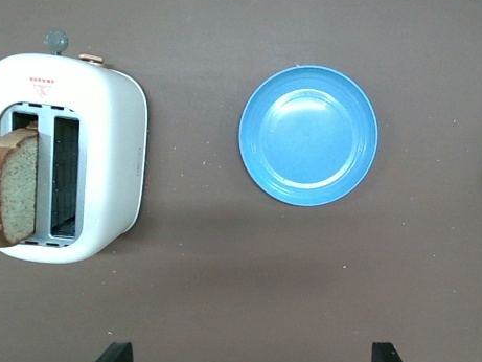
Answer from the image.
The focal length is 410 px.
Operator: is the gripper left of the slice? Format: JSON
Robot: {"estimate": false}
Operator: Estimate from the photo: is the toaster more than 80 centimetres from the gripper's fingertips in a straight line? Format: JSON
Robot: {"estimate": false}
